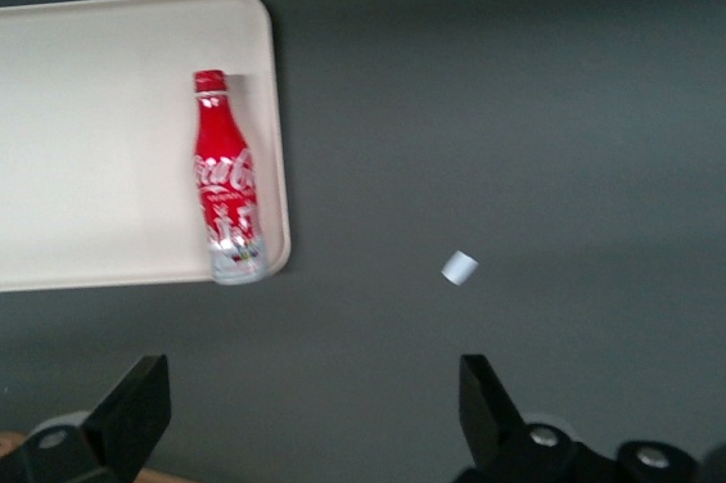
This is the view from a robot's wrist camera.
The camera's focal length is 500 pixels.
How wide is the bottle, so I know how far to open the claw?
around 0.049 m

What's the distance from my viewpoint to the tray?
around 0.469 m

Could you tell me how long the bottle is in the real world?
around 0.189 m

